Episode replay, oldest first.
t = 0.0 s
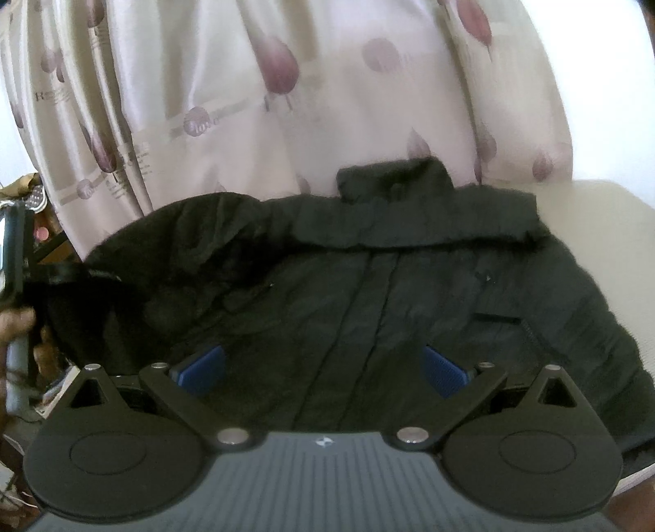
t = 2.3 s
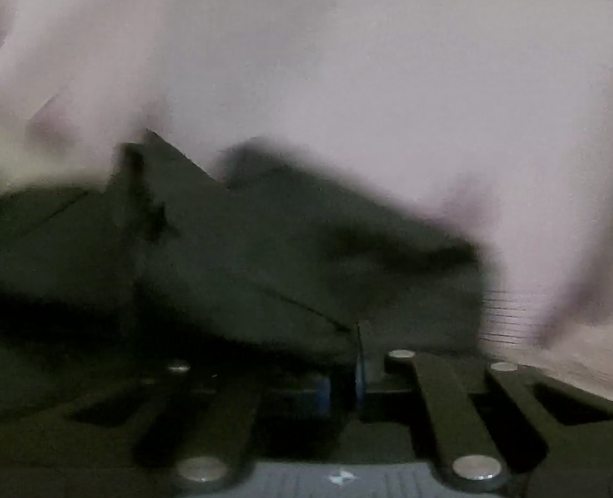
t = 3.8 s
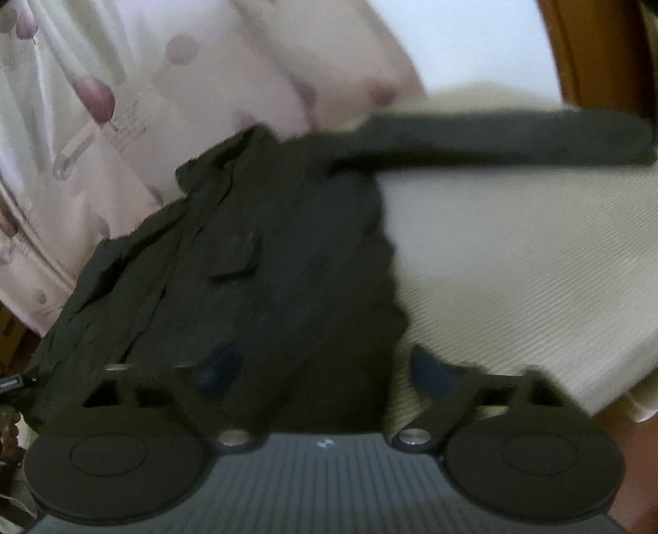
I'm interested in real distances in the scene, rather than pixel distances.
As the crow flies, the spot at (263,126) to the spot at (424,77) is 38.2 centimetres.
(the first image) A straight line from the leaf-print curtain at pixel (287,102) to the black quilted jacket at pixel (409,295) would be 46.4 centimetres long.
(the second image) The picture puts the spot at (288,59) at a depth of 34.0 centimetres.
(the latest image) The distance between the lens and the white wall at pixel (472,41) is 49.9 centimetres.
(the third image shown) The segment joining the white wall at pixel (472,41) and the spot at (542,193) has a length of 54.5 centimetres.
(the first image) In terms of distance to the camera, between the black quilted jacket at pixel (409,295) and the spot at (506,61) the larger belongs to the spot at (506,61).
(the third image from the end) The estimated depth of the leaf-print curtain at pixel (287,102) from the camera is 55.8 centimetres.
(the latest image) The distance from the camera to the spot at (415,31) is 49.1 centimetres.
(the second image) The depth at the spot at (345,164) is 38.1 centimetres.
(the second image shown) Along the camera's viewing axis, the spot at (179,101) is 36.4 centimetres out.
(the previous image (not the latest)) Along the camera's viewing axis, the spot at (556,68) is 31.3 centimetres out.
